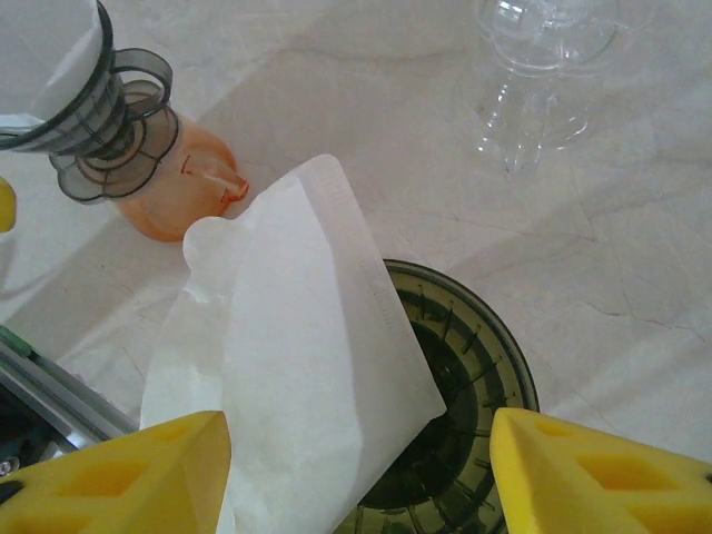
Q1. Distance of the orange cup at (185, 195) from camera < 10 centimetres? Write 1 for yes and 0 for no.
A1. 0

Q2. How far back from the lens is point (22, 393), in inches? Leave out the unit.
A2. 14.3

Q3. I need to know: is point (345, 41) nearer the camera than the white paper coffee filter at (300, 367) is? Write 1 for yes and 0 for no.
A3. 0

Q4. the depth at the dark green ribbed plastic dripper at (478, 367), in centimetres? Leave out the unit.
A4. 15.7

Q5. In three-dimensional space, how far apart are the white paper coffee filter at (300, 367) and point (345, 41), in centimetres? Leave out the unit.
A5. 35.6

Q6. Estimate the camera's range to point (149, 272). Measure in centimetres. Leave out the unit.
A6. 37.3

